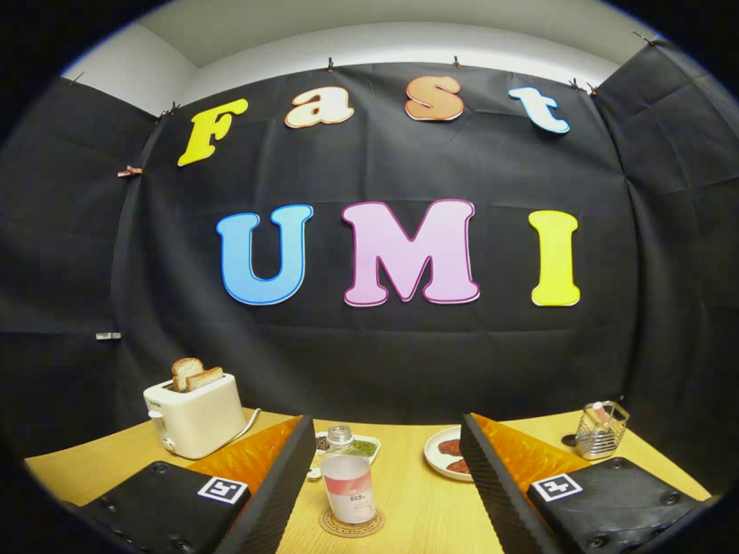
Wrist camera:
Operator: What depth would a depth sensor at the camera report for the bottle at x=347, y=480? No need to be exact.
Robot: Around 0.23 metres.
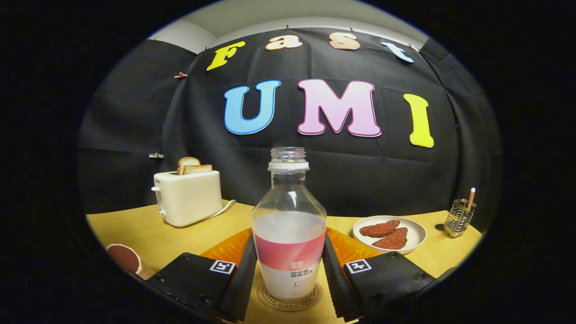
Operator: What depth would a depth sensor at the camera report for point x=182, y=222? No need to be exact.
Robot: Around 0.30 metres.
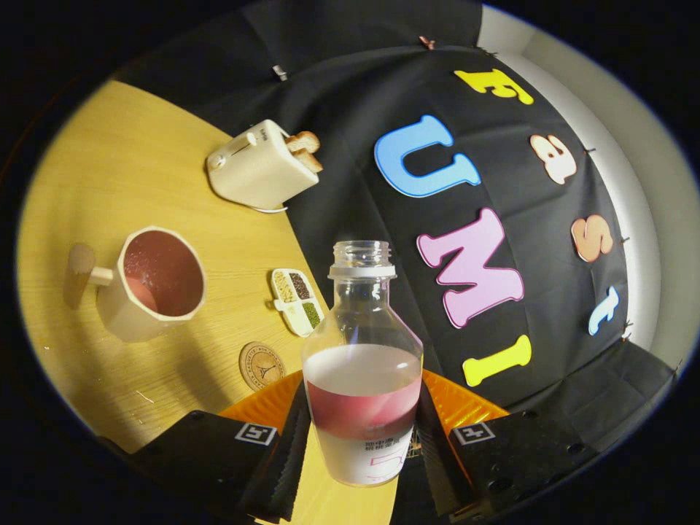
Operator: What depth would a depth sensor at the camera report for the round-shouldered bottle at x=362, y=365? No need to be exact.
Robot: Around 0.09 metres.
